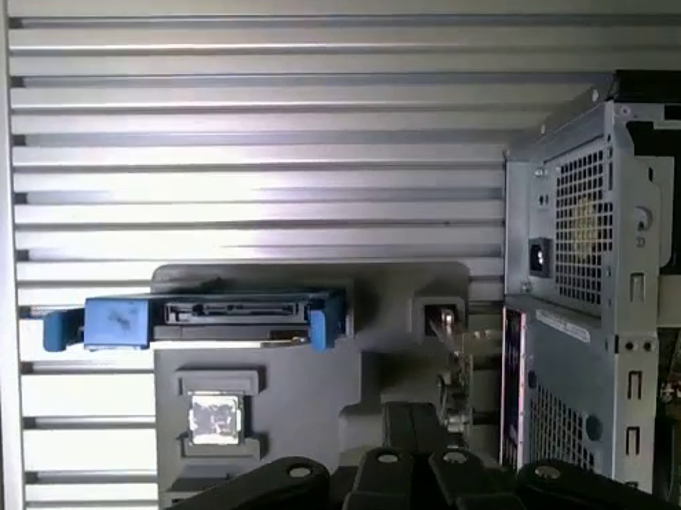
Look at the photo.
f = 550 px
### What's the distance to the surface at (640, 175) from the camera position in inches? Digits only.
7.9

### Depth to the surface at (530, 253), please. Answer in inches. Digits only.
13.5

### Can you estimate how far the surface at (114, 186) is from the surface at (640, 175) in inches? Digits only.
12.8

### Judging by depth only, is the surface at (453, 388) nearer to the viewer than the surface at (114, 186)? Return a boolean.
true

